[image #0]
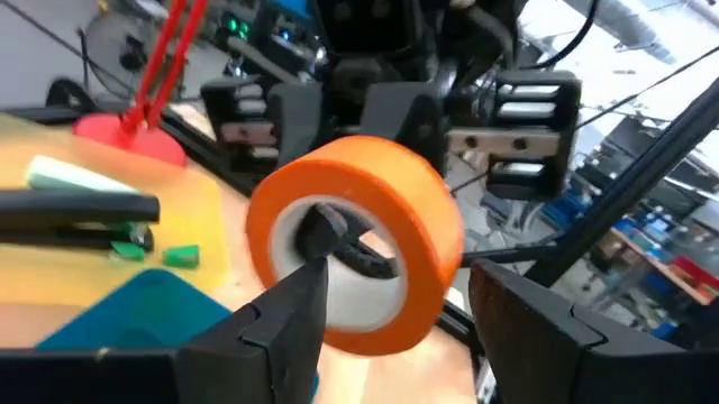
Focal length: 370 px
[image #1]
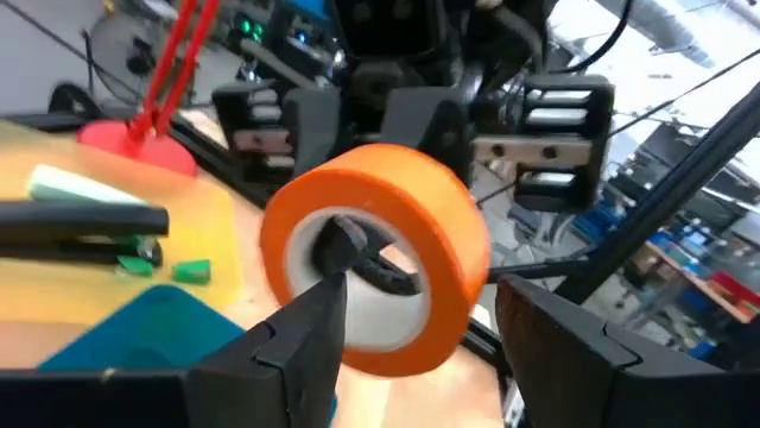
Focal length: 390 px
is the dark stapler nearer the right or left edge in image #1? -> left
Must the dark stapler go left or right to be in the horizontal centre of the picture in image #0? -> right
